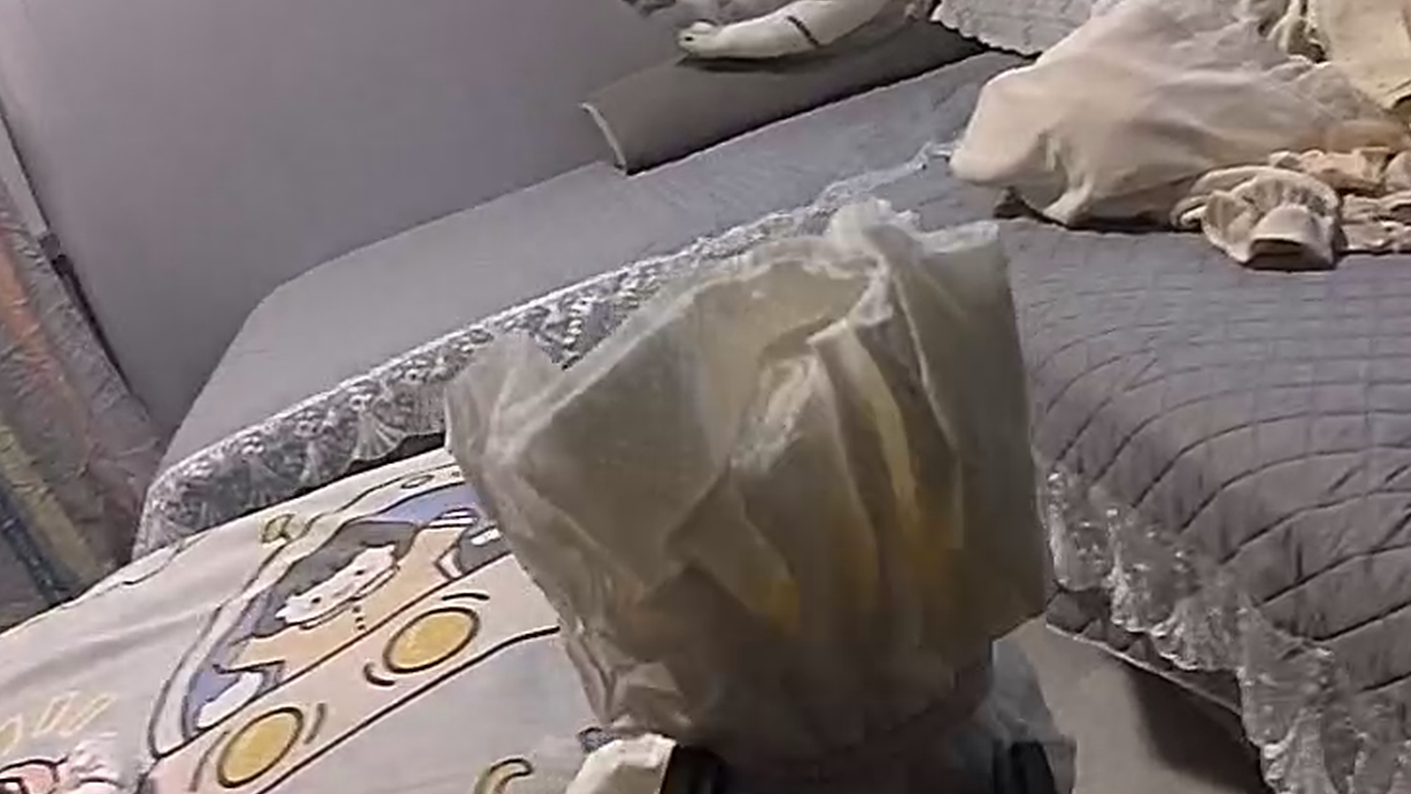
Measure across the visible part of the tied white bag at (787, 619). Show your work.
Physical size ≈ 4.5 cm
Edges: (577, 669), (1045, 558)
Apparent size = √((1045 − 577)² + (669 − 558)²) = 481 px
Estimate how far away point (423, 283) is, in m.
1.751
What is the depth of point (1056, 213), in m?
1.100
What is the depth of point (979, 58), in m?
2.091
